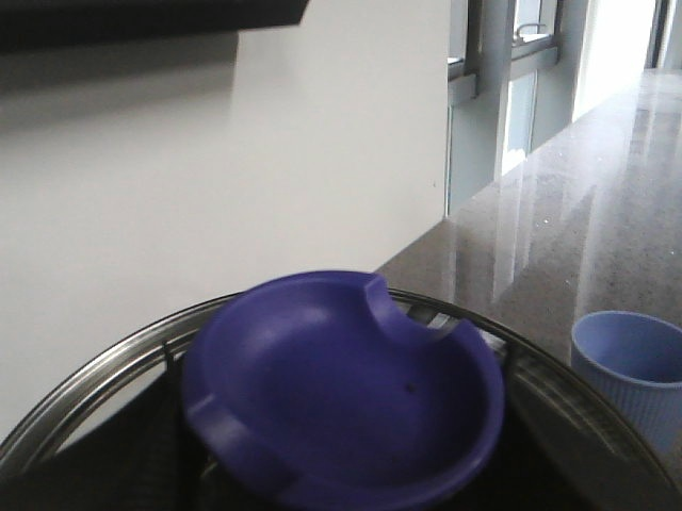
- farther from viewpoint point x=438, y=313 vs point x=111, y=228: Point x=111, y=228
- closer to viewer point x=88, y=143 vs point x=626, y=487: Point x=626, y=487
- depth offset point x=313, y=42 relative to point x=98, y=345: 4.5 inches
- point x=93, y=158 z-depth: 13.2 inches
- d(point x=626, y=487, point x=313, y=42): 18.5 inches
